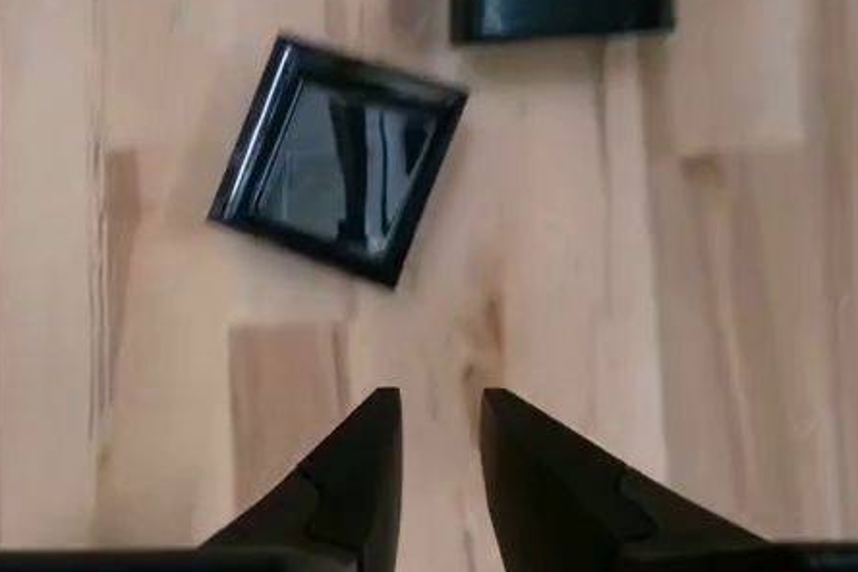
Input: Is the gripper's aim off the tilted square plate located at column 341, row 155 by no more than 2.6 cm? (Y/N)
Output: N.
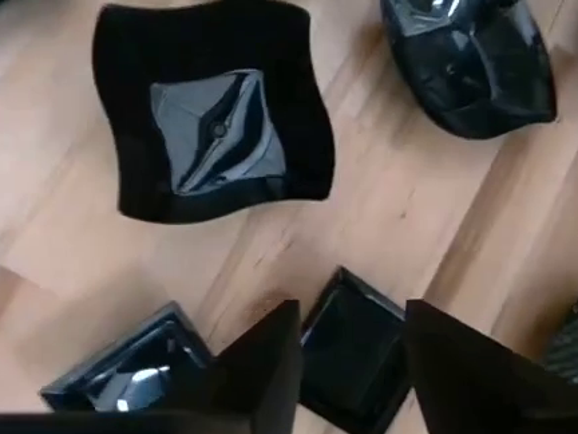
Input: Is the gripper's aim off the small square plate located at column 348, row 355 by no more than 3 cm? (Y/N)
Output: N.
